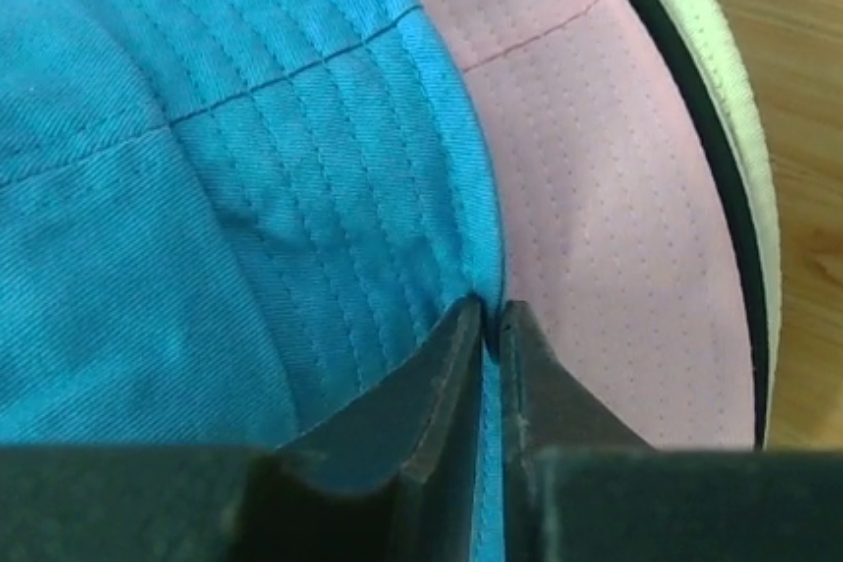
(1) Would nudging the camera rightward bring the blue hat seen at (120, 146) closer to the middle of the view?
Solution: no
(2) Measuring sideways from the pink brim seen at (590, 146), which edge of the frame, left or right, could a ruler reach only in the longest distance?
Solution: left
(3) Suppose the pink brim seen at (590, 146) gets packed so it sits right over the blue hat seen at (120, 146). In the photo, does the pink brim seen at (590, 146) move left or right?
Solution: left
